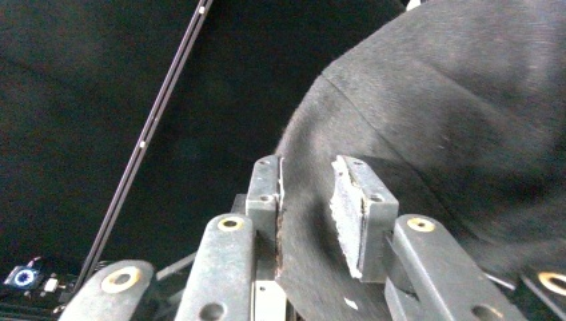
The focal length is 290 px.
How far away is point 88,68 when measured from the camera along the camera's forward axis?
97.0 cm

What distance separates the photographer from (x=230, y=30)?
1075 mm

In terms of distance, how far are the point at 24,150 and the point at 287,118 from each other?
951 millimetres

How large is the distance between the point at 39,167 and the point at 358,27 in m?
1.33

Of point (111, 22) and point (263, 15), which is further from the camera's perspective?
point (263, 15)

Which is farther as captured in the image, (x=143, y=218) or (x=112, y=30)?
(x=143, y=218)

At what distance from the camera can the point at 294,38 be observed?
1.15 m

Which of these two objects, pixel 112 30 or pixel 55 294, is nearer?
pixel 112 30

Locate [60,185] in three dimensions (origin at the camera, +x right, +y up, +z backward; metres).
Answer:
(-0.805, -0.087, -1.047)

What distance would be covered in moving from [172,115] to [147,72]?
6.73 inches

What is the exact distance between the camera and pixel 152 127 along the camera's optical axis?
1057mm

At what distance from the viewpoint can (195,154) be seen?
1.17 m

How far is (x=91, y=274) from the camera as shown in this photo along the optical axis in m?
1.14

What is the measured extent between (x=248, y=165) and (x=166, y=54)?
0.53 m

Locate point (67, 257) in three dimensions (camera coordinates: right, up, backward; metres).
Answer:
(-0.844, -0.378, -1.131)

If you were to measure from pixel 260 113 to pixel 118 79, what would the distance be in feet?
1.73

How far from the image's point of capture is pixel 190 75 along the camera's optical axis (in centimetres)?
107.5

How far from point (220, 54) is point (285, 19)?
11.25 inches

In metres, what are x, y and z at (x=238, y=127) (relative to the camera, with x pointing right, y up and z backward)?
(-0.178, 0.137, -1.187)

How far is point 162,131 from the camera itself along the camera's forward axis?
1102mm

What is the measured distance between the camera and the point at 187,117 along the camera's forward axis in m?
1.12
